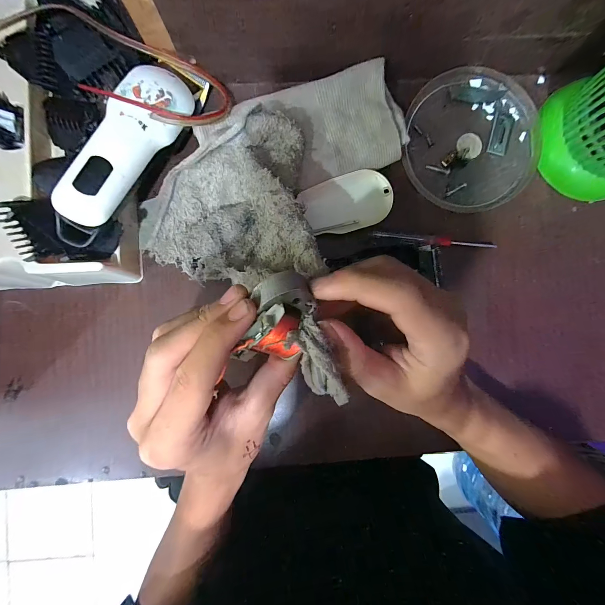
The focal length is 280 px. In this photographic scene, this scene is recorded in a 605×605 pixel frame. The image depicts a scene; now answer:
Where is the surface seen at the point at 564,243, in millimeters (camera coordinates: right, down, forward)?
(263, -59, 282)

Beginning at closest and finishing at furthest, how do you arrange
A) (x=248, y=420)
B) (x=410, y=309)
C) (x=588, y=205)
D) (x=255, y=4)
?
(x=410, y=309), (x=248, y=420), (x=255, y=4), (x=588, y=205)

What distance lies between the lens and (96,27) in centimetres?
21.9

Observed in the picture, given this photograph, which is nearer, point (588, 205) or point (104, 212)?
point (104, 212)

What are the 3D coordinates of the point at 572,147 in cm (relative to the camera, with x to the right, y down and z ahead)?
(25.2, -14.5, 26.2)

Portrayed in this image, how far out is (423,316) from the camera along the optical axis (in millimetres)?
128

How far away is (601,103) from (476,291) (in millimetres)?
176

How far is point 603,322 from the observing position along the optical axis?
0.298 m

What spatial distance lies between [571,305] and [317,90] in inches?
13.33

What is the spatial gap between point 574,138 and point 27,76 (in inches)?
18.28

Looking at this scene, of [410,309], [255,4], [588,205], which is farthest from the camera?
[588,205]

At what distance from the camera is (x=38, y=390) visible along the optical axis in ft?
0.856

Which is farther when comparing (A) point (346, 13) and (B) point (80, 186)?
(A) point (346, 13)

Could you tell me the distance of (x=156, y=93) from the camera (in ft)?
0.722

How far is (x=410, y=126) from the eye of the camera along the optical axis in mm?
279

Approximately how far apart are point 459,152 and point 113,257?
0.335 m

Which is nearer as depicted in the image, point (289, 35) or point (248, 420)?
point (248, 420)

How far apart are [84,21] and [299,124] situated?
17.9cm

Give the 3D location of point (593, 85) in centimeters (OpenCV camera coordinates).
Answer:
(24.9, -18.6, 24.0)

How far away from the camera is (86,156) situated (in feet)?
0.658

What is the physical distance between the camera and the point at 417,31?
23.7 cm

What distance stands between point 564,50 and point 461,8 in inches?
4.77

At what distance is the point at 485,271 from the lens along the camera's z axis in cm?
28.3
